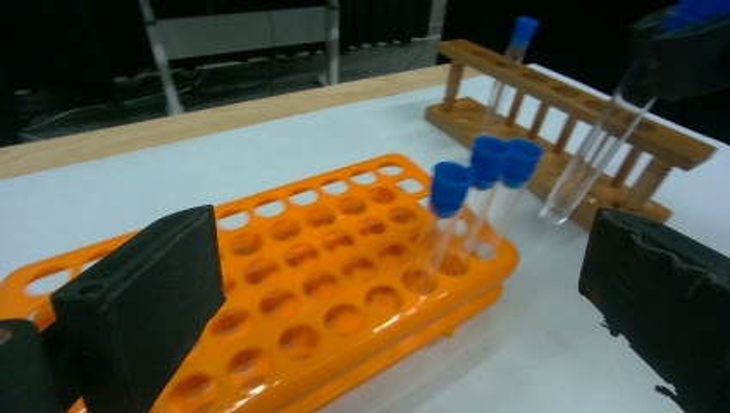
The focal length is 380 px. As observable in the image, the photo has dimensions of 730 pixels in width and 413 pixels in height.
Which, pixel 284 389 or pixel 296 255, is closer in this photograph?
pixel 284 389

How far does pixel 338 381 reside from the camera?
17.4cm

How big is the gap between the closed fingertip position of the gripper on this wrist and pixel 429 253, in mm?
64

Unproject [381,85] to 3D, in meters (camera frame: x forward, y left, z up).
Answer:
(0.543, -0.024, 0.178)

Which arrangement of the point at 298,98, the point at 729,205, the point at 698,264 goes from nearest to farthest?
the point at 698,264 < the point at 729,205 < the point at 298,98

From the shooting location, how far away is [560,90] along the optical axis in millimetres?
305

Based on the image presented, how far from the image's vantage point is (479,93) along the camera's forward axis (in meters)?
0.496

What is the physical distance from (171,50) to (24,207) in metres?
1.452

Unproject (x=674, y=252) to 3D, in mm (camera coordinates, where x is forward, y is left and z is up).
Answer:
(66, -55, -8)

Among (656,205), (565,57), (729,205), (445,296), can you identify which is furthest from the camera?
(565,57)

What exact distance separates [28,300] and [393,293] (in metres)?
0.169

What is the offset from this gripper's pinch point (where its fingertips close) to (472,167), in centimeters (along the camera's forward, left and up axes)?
(4.6, -3.6, 2.4)

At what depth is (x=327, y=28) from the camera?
1.728 m

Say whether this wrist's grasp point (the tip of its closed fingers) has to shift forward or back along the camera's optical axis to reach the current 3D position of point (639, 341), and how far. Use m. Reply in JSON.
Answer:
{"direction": "back", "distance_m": 0.042}

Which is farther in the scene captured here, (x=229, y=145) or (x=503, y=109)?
(x=503, y=109)

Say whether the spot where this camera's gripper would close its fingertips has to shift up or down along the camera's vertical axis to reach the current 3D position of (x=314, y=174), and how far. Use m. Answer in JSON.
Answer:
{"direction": "up", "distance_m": 0.037}

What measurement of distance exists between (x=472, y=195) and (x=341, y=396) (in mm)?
116

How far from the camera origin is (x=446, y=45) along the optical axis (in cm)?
37.2

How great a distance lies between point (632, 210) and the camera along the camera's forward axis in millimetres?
281

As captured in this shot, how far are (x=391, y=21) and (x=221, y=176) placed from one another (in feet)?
7.807

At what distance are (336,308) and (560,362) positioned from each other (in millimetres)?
138

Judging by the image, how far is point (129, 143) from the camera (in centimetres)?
39.2

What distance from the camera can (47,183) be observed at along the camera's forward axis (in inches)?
12.00

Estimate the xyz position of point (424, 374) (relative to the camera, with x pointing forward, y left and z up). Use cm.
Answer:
(20.5, -3.3, -9.2)

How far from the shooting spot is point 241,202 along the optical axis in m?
0.229

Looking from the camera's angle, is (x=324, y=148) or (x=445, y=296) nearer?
(x=445, y=296)
